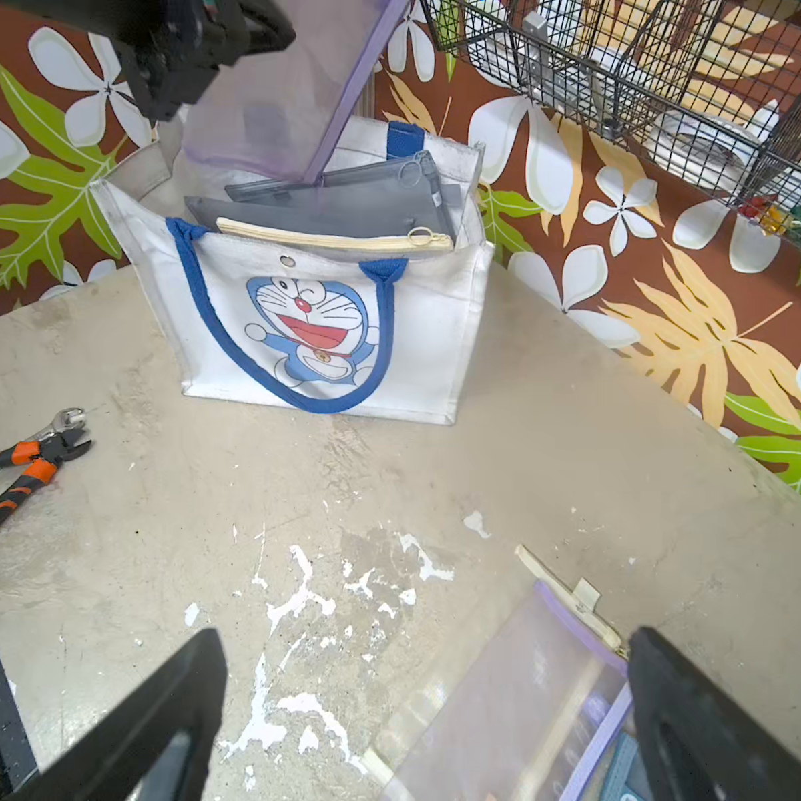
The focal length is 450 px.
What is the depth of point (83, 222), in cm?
60.6
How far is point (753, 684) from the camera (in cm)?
41.1
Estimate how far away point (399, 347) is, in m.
0.45
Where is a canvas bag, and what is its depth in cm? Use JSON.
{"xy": [228, 271], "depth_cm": 36.3}
